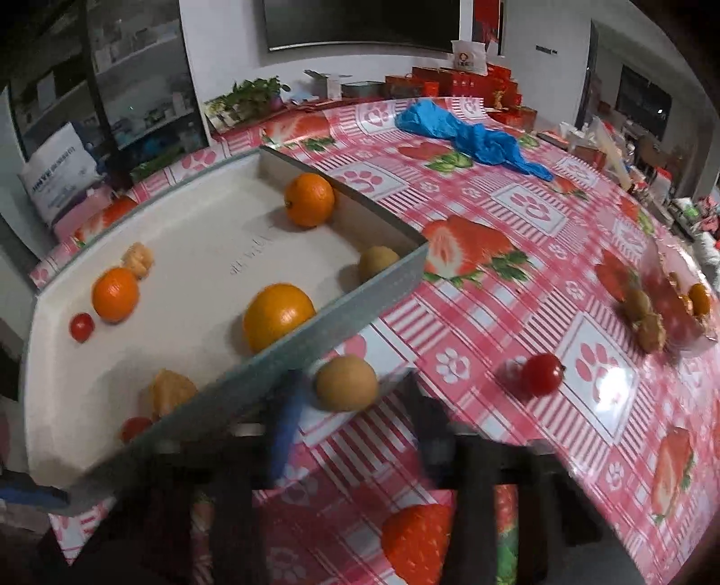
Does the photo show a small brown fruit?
yes
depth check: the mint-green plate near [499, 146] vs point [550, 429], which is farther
no mint-green plate in view
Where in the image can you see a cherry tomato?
[542, 374]
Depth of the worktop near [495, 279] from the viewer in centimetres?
16.5 cm
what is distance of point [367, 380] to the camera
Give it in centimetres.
10.9 cm
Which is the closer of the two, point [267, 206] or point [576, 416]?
point [576, 416]
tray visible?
yes
